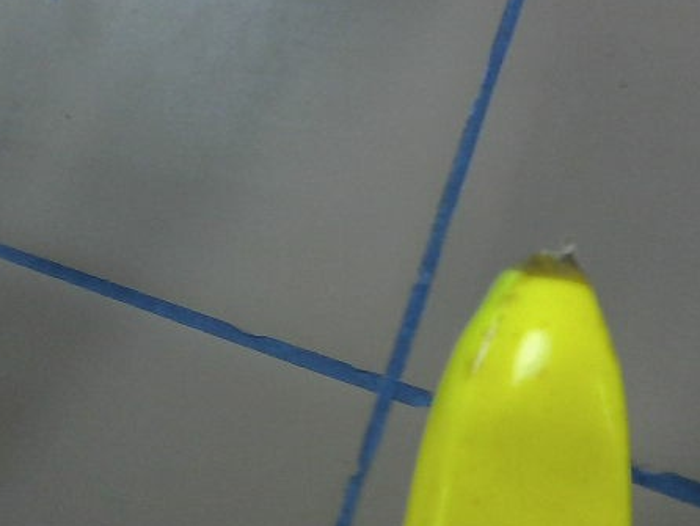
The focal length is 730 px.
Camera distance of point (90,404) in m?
0.467 m
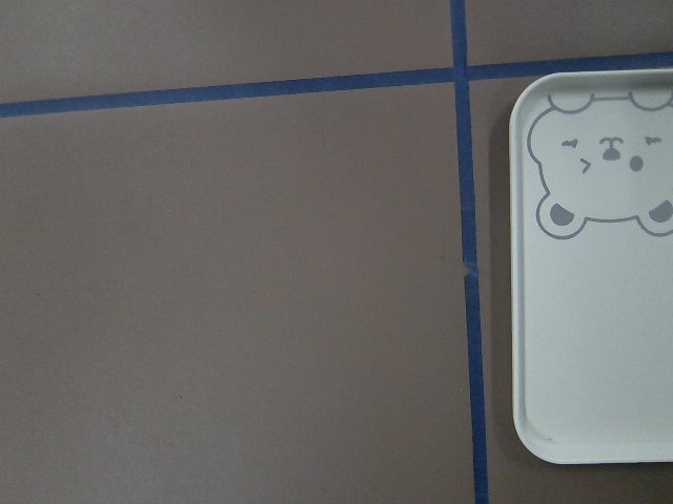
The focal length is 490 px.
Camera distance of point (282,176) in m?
0.349 m
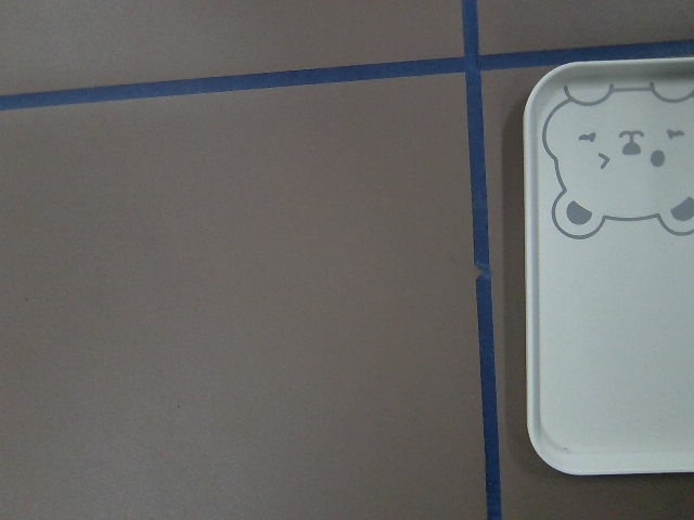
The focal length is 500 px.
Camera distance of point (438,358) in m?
0.344 m
